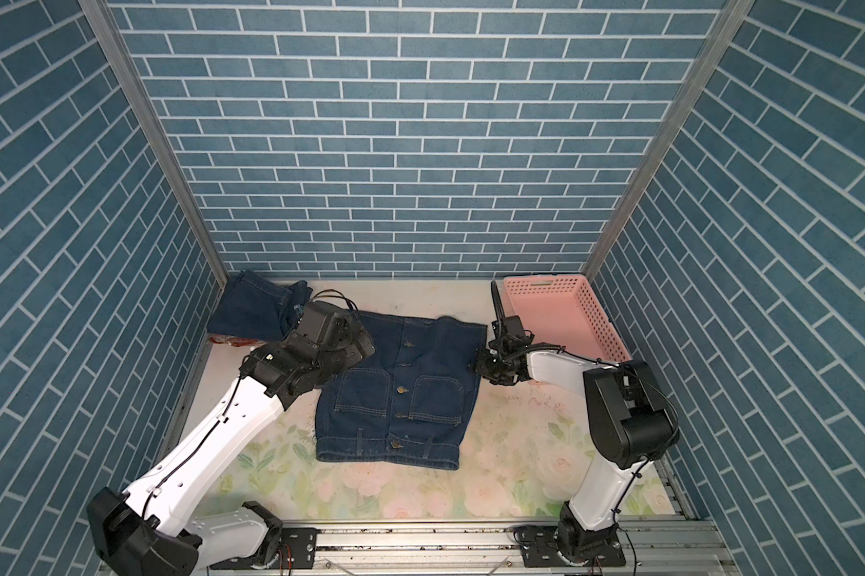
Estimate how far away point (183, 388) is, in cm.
103.4
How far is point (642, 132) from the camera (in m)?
0.915
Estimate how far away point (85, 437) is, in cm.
69.2
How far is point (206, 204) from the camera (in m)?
1.062
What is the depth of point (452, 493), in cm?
82.8
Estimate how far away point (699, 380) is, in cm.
81.6
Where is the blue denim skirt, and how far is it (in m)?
(251, 306), 1.060 m
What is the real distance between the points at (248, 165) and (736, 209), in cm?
108.0
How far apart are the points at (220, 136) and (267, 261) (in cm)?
40.6
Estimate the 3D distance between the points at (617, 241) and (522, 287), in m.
0.300
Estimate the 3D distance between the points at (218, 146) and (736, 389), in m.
1.246
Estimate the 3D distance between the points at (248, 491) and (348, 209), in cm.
75.5
